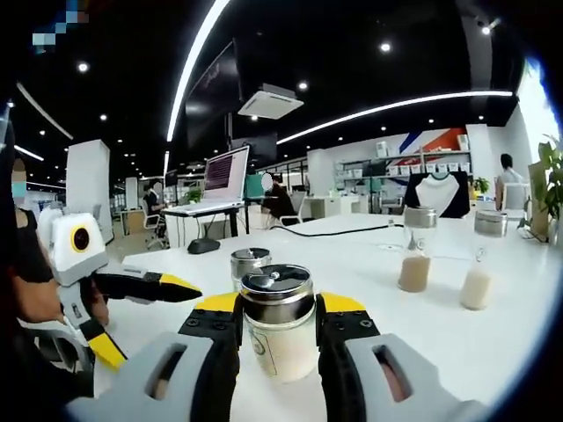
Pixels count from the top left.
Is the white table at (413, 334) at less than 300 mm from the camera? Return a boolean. true
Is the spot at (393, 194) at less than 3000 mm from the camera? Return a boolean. false
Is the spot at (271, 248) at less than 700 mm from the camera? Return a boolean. true
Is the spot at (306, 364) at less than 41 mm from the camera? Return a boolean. false
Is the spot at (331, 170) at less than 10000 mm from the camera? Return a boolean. true
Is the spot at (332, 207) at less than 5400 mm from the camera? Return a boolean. true
